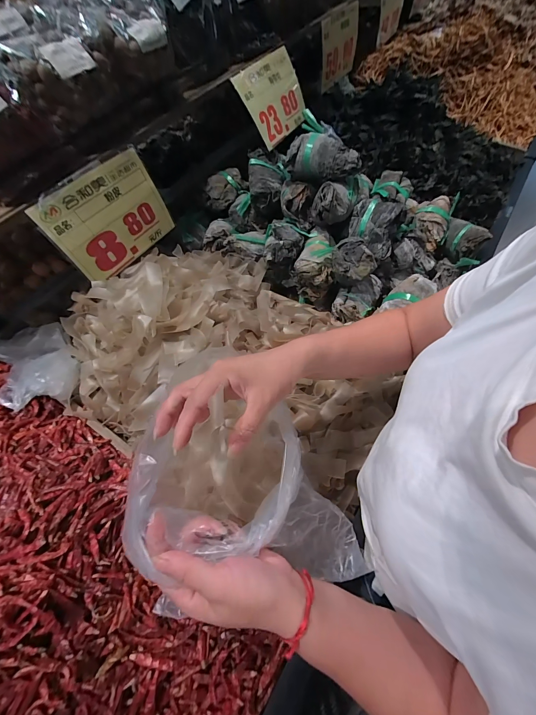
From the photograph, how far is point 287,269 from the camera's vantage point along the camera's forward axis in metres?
0.63

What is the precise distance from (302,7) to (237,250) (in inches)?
23.50

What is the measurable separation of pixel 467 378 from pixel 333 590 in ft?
0.74

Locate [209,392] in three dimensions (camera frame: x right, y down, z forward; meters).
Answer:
(-0.050, 0.031, 0.261)

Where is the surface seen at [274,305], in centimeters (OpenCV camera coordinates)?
(1.6, -10.4, 59.5)

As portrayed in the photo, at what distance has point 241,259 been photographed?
62.5 centimetres

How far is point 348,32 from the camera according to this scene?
0.83 meters

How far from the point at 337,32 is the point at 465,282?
0.97m

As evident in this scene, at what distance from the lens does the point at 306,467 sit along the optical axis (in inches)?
16.54

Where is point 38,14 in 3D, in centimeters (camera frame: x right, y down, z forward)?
(-32.6, -49.2, 45.6)

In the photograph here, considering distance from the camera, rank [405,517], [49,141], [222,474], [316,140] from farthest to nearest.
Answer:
[316,140] > [49,141] > [222,474] > [405,517]

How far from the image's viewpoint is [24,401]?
19.59 inches

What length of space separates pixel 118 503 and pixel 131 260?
1.400 ft

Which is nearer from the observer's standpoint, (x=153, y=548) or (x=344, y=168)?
(x=153, y=548)

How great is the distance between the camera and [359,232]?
1.818ft

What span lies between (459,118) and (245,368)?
103.8cm

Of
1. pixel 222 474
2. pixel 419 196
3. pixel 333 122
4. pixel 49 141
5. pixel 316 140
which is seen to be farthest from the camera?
pixel 333 122

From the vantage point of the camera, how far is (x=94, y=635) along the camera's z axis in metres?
0.35

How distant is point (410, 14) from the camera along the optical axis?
3.406 ft

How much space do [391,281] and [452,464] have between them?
48.6cm

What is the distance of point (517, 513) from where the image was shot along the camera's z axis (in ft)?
0.47

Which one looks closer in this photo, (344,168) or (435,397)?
(435,397)

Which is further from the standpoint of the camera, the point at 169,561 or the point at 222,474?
the point at 222,474
